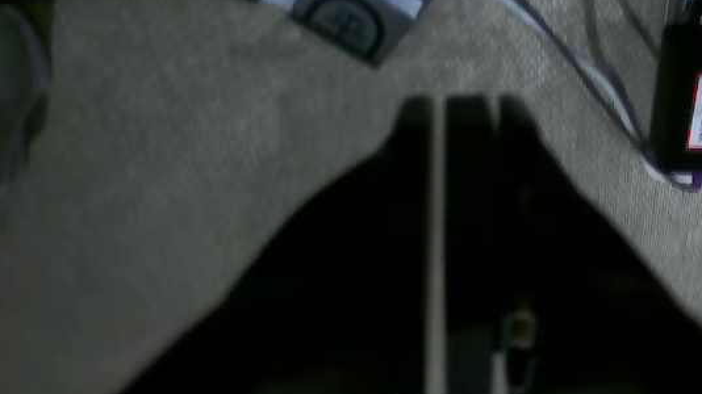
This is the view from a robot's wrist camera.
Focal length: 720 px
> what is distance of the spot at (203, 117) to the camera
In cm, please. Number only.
73.4
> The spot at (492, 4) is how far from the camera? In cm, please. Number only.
61.5
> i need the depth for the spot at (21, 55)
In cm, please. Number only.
68.2
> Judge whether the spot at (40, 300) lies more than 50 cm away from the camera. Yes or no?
Yes
